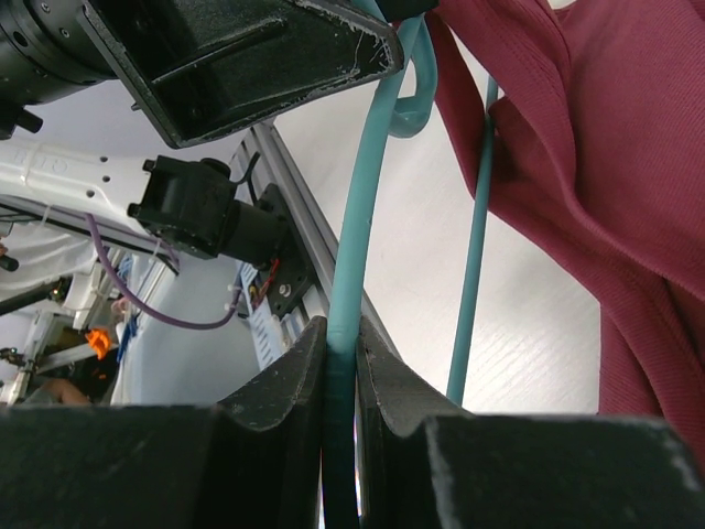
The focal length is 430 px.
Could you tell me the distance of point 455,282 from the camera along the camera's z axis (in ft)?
0.95

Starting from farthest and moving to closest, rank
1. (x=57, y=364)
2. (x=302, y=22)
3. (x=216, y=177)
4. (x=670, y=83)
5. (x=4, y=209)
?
(x=57, y=364) > (x=4, y=209) > (x=216, y=177) > (x=670, y=83) > (x=302, y=22)

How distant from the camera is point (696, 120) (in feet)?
0.55

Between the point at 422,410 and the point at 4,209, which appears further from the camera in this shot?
the point at 4,209

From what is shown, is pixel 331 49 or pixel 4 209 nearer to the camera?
pixel 331 49

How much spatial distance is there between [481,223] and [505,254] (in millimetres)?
46

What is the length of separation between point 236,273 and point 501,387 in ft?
1.39

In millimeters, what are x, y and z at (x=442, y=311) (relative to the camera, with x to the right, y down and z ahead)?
(61, 29, 292)

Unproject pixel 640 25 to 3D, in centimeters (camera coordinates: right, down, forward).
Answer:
(13.2, -11.1, 19.5)

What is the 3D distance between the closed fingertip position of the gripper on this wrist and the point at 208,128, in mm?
85

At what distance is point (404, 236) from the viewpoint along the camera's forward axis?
1.128 feet

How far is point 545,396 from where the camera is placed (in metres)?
0.22

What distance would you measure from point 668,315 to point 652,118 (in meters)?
0.08

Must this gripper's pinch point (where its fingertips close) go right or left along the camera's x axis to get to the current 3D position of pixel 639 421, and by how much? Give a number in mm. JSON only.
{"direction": "right", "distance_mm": 27}

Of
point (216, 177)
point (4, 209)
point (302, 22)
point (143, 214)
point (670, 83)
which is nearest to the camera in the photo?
point (302, 22)

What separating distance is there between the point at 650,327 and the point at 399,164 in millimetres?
245

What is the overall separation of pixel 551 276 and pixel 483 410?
85mm

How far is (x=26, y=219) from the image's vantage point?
0.66m

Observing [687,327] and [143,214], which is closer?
[687,327]

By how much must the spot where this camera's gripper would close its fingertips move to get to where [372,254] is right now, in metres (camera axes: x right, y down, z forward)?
(0.021, -0.032, 0.221)

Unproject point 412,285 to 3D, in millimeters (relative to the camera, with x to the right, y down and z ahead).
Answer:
(45, 13, 321)

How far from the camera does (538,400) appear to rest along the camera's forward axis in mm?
224

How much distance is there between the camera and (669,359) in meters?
0.17

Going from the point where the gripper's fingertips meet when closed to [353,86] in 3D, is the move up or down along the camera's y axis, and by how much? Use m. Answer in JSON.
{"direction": "up", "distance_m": 0.078}

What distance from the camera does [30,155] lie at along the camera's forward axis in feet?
1.27

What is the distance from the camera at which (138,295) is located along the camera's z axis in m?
1.01
